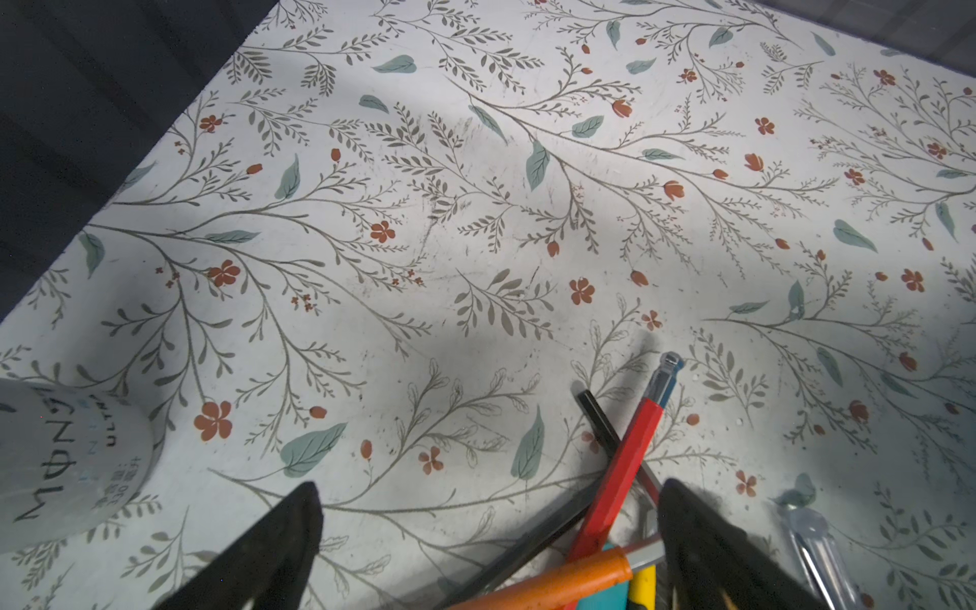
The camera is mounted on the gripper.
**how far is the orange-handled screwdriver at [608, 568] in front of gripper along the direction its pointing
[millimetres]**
Something like 21 millimetres.

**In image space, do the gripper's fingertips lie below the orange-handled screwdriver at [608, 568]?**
No.

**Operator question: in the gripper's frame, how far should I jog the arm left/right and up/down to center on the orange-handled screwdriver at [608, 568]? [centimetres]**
The alignment correction needed for the orange-handled screwdriver at [608, 568] in the gripper's frame is 5.1 centimetres right and 7.0 centimetres down.

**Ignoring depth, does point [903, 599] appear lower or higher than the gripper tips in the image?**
In the image, point [903, 599] appears lower than the gripper tips.

